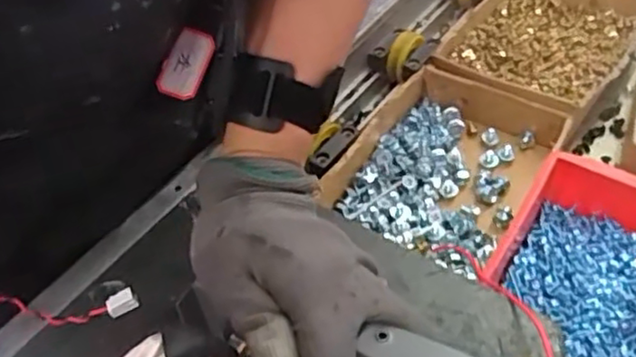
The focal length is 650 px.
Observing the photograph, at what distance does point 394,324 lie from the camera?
0.30m

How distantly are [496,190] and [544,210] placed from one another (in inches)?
1.63

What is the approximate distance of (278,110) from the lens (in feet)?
1.06

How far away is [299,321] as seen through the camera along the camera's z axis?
0.950ft

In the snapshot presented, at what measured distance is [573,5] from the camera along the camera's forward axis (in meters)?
0.71

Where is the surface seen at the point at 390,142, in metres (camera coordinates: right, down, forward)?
(0.064, -0.031, 0.572)

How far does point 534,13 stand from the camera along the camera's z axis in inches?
27.73

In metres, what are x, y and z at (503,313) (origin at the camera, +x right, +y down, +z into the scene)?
(0.109, 0.079, 0.383)

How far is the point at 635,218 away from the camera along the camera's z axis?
50.5 cm

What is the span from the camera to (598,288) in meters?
0.46

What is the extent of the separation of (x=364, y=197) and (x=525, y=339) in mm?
197

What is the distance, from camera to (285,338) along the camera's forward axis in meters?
0.29

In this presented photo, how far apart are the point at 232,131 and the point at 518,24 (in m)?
0.46

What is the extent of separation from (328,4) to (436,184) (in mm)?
257

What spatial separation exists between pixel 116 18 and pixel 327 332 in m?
0.16

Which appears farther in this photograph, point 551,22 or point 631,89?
point 551,22

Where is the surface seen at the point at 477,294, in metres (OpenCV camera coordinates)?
(0.096, 0.070, 0.392)

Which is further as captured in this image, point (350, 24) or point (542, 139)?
point (542, 139)

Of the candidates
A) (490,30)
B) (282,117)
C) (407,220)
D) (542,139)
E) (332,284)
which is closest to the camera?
(332,284)

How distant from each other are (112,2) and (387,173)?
329 mm

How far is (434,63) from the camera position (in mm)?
600

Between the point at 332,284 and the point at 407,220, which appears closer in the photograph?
the point at 332,284

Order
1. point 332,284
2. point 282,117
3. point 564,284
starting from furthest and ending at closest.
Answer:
point 564,284, point 282,117, point 332,284
